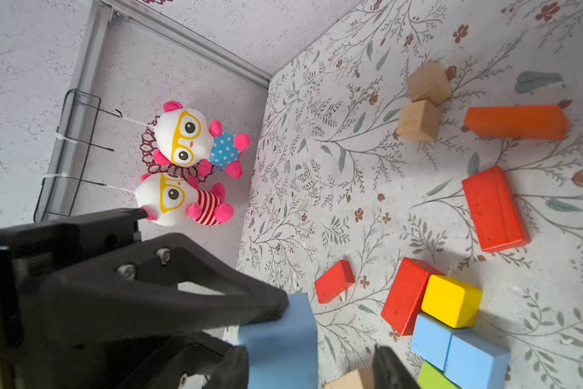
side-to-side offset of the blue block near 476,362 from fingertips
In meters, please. From here, 0.12 m right.
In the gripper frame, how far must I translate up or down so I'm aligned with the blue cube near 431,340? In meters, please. The gripper should go 0.10 m down.
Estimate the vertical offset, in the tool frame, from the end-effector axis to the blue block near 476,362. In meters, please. Shift 0.09 m down.
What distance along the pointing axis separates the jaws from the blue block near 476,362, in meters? Looks like 0.06 m.
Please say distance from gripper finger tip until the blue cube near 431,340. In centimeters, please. My estimate: 16 cm.
